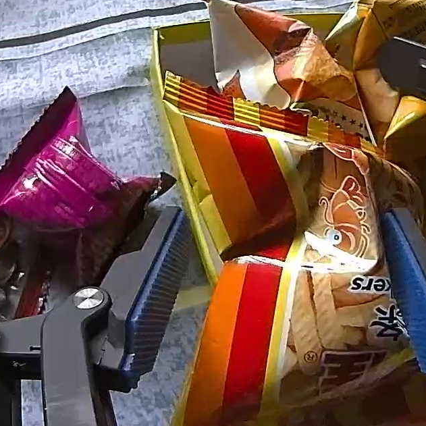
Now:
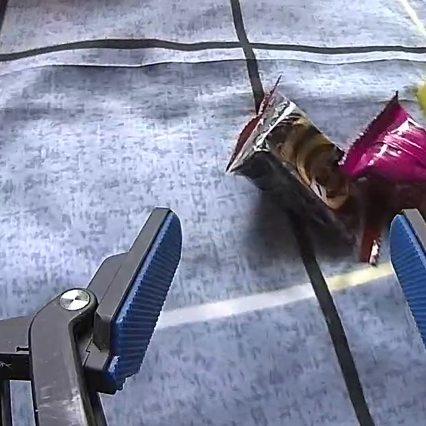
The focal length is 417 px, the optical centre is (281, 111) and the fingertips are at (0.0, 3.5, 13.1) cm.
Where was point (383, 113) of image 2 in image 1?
[37, 125]
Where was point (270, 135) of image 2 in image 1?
out of view
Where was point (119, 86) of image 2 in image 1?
out of view
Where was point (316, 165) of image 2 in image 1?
out of view
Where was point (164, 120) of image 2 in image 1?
out of view
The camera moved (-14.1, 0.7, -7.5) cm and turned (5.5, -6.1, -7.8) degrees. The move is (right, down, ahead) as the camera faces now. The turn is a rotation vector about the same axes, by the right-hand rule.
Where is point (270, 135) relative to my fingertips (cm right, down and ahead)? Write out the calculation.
Same point in image 1: out of view, so can't triangulate
Depth by eye ≈ 19.5 cm
Right of the camera = (x - centre x) * depth / focal length = (270 - 281) * 19.5 / 417 = -0.5 cm
Down from the camera = (y - centre y) * depth / focal length = (135 - 111) * 19.5 / 417 = 1.1 cm
From the fingertips = (right, down, depth) - fingertips = (-0.5, 1.1, 19.5) - (0.0, 3.5, 13.1) = (-0.5, -2.4, 6.4) cm
Between the fingers? no
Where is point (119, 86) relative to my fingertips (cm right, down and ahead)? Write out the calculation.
Same point in image 1: out of view, so can't triangulate
Depth by eye ≈ 21.9 cm
Right of the camera ≈ -9.0 cm
Down from the camera ≈ -1.4 cm
From the fingertips = (right, down, depth) - fingertips = (-9.0, -1.4, 21.9) - (0.0, 3.5, 13.1) = (-9.0, -4.9, 8.8) cm
Between the fingers? no
